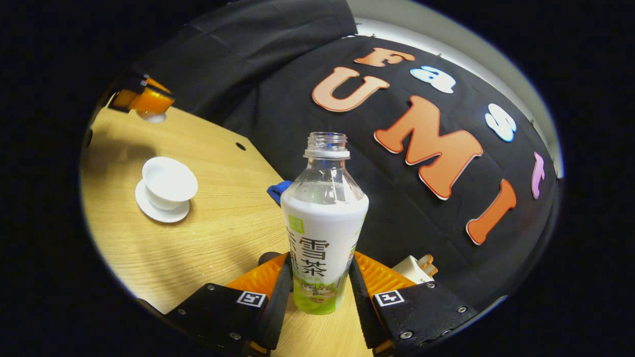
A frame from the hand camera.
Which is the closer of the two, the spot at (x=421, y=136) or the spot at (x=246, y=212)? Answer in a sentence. It's the spot at (x=246, y=212).
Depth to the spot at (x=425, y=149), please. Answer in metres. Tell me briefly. About 0.448 meters.
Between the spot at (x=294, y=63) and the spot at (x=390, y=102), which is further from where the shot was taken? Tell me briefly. The spot at (x=294, y=63), by depth.
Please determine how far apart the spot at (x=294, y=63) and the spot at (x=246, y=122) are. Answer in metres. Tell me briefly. 0.548 meters or so.
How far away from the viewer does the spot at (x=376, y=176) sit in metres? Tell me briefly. Somewhere near 0.505 meters.
